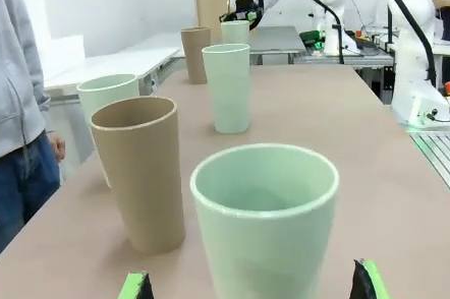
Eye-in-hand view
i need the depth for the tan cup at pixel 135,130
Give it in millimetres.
317
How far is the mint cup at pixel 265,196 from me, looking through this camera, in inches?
10.2
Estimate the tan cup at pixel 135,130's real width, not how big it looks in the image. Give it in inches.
2.9
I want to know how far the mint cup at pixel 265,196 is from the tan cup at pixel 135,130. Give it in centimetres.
13.1
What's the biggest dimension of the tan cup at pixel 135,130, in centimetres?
16.8
